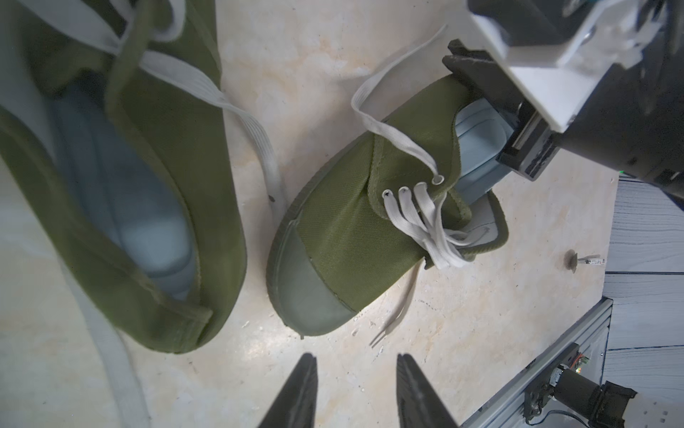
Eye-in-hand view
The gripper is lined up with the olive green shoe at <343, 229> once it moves 0.4 cm to the left and 1.2 cm up.
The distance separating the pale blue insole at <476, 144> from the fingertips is 15.6 cm.
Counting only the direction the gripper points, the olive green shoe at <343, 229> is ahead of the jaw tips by 8.3 cm.
